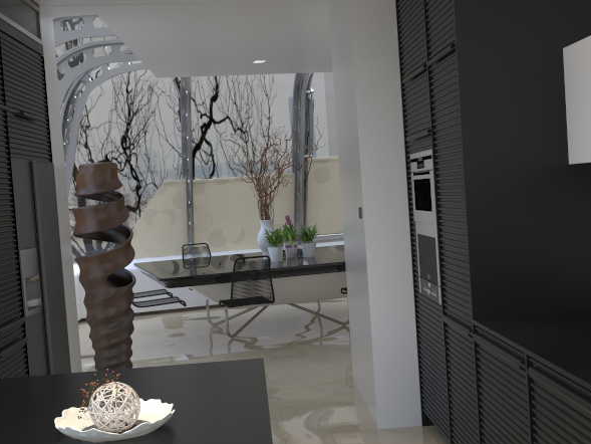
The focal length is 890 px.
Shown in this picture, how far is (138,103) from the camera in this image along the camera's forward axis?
1151 cm

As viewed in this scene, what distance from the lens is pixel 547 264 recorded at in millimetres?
4011

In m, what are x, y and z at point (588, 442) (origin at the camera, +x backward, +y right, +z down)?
(-2.69, 0.89, 0.67)

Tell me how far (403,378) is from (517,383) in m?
2.07

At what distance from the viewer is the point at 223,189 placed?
39.8 ft

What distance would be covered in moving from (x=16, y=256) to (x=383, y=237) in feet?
7.17

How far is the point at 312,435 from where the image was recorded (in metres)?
5.39

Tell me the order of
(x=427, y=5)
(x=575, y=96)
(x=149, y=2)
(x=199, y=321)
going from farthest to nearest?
(x=199, y=321)
(x=149, y=2)
(x=427, y=5)
(x=575, y=96)

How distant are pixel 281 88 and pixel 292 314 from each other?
315 centimetres

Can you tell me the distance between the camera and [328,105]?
1227 centimetres

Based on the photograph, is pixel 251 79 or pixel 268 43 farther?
pixel 251 79

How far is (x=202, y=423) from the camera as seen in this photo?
248 cm

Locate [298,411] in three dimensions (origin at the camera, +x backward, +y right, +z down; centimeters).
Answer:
(-601, 2, 128)

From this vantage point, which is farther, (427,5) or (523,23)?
(427,5)

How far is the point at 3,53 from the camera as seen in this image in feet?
17.3

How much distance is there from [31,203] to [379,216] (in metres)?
2.19

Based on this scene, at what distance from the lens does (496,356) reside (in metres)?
3.70

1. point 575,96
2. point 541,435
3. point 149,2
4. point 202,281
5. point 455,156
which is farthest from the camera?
point 202,281

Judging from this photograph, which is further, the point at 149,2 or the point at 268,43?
the point at 268,43

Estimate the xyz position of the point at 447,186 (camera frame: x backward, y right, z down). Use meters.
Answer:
(-4.39, 0.74, -0.17)

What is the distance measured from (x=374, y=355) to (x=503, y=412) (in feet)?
5.91

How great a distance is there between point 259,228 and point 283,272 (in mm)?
3765

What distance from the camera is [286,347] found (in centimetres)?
854
